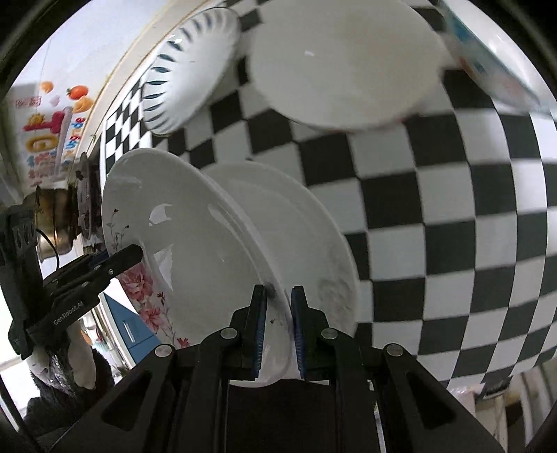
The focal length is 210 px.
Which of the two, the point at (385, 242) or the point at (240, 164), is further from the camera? the point at (240, 164)
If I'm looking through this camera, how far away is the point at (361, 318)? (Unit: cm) 17.8 centimetres
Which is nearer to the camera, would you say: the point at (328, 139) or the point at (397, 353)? the point at (397, 353)
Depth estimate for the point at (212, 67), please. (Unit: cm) 19.1 centimetres
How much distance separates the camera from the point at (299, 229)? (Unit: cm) 18.8 centimetres
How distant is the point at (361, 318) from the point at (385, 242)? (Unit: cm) 7.5 centimetres
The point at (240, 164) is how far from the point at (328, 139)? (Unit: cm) 9.0 centimetres
